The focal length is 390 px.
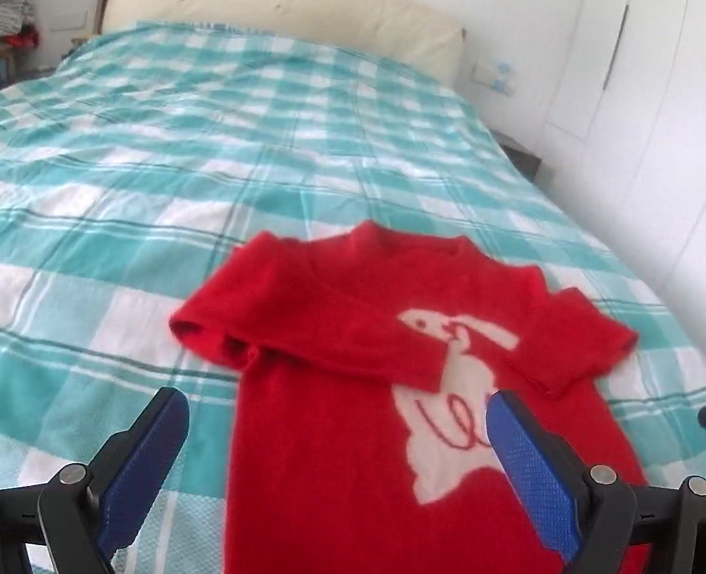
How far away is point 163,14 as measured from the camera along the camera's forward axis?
1186 mm

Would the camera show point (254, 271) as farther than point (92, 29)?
No

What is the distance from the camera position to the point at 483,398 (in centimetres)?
30.2

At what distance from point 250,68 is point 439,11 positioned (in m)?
0.989

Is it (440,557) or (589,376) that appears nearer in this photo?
(440,557)

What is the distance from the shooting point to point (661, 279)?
108.0 centimetres

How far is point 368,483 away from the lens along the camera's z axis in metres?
0.218

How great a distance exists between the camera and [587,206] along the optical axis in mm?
1523

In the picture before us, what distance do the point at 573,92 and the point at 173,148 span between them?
1.937m

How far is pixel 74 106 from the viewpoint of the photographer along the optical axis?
0.707 m

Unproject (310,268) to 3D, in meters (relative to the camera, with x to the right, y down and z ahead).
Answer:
(-0.042, -0.019, 0.389)

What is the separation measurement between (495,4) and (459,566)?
2109 millimetres

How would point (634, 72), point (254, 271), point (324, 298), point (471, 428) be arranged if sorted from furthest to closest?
point (634, 72)
point (324, 298)
point (254, 271)
point (471, 428)

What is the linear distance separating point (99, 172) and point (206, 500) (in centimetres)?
46.8

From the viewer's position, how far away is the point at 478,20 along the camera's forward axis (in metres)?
1.501

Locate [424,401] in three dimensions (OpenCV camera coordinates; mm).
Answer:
(56, 88, 289)

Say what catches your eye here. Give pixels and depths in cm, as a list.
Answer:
- teal-and-white checked bedspread (58, 219): 34.3 cm
- small red knitted sweater (341, 471): 22.2 cm
- cream headboard (278, 11): 126.5 cm

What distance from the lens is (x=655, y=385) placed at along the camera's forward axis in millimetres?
373
